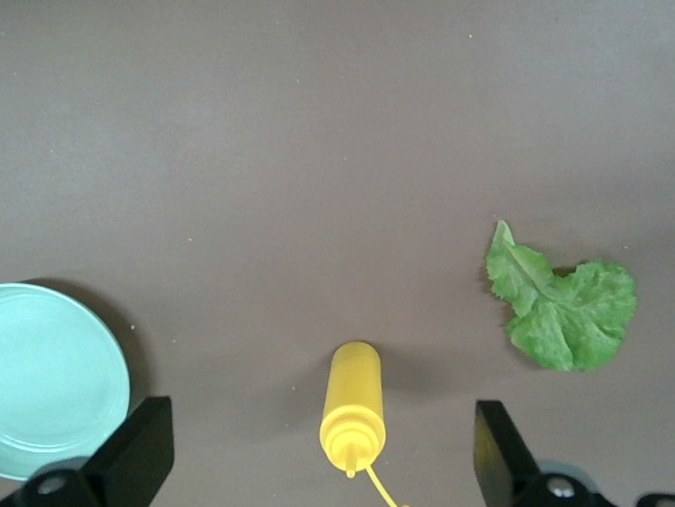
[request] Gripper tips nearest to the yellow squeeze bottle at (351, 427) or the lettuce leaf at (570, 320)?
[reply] The yellow squeeze bottle.
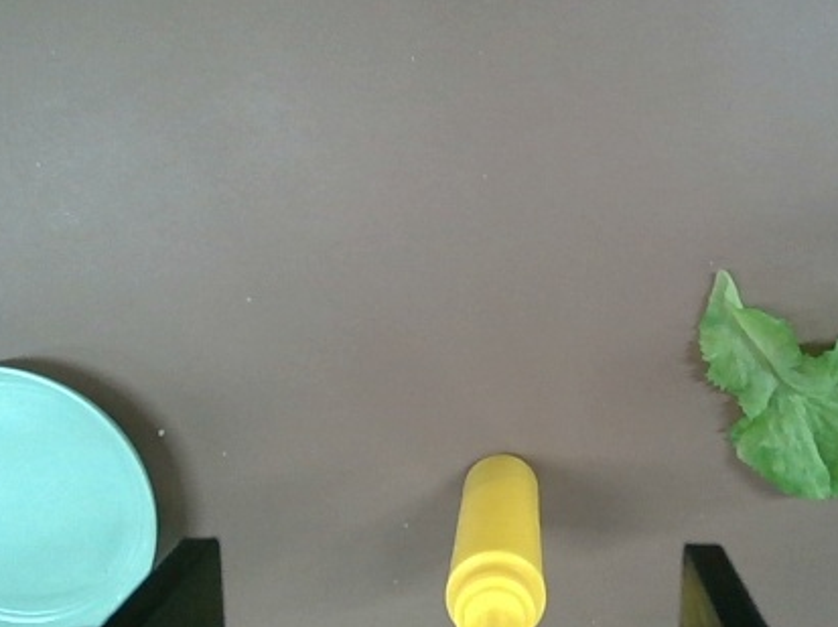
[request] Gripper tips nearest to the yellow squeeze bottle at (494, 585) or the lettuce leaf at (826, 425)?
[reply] The yellow squeeze bottle.
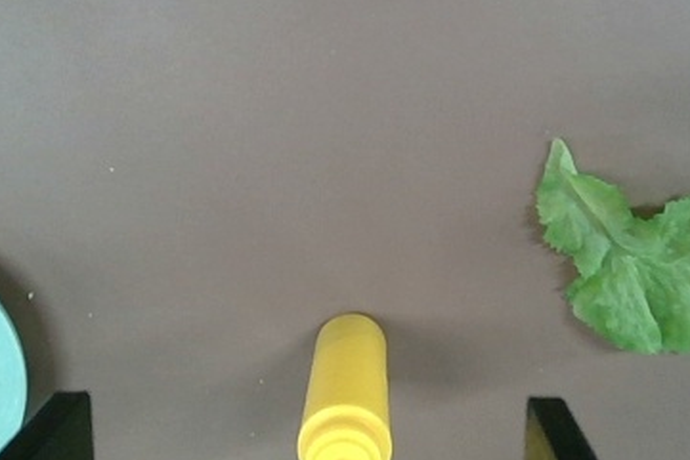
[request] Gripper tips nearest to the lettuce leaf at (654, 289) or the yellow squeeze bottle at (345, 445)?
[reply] The yellow squeeze bottle.
